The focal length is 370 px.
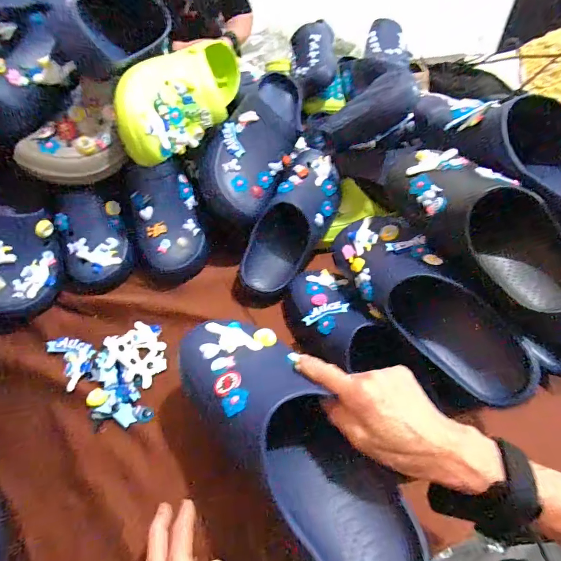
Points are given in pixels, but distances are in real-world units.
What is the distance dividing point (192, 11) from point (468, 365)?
1152mm

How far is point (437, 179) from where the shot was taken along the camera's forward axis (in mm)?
447

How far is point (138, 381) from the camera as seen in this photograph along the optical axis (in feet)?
1.652

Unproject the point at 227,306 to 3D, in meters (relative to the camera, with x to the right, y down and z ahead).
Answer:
(-0.086, 0.041, 0.604)

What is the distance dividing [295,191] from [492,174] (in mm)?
270

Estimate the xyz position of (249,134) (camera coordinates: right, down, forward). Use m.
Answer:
(-0.048, -0.228, 0.587)

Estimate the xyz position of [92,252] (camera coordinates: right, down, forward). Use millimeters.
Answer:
(-288, -43, 573)

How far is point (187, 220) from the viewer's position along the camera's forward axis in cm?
60.8

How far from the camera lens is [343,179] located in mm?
655

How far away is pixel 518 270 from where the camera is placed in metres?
0.407

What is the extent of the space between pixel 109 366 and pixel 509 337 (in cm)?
49.5

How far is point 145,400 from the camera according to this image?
19.40 inches

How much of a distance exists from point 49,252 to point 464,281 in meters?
0.569

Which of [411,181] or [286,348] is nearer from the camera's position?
[286,348]

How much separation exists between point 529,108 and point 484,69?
648mm

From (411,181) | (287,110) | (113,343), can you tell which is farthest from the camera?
(287,110)

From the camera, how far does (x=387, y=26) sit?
3.038 feet

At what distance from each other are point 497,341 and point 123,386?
18.09 inches

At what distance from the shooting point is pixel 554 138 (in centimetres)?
41.1

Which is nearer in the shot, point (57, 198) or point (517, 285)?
point (517, 285)

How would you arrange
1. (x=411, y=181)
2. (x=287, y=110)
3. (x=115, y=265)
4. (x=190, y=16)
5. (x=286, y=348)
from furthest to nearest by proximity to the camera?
(x=190, y=16) > (x=287, y=110) > (x=115, y=265) > (x=411, y=181) > (x=286, y=348)

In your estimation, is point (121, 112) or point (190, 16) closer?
point (121, 112)

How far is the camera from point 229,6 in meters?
1.124
